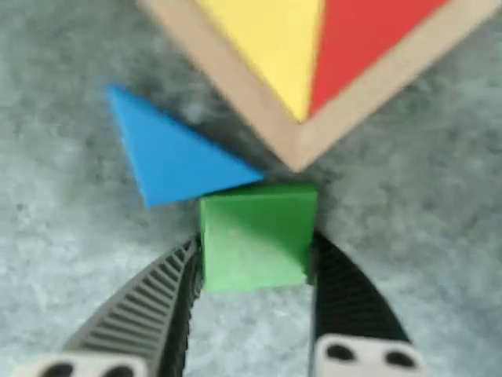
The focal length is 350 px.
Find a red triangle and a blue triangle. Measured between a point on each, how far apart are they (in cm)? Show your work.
Red triangle: pixel (369, 39), depth: about 8.7 cm
Blue triangle: pixel (172, 160), depth: about 9.8 cm
Difference in the image plane: about 5.8 cm
Depth difference = 9.8 - 8.7 = 1.1 cm
Straight-line distance = sqrt(difference in the image plane^2 + depth difference^2) = sqrt(5.8^2 + 1.1^2) = 5.9 cm
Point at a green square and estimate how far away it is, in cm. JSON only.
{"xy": [255, 236], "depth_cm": 10.6}
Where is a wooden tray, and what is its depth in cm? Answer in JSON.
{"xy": [236, 86], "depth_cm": 9.0}
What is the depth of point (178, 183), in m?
0.102
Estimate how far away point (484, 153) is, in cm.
11.3
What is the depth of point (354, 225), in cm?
12.1
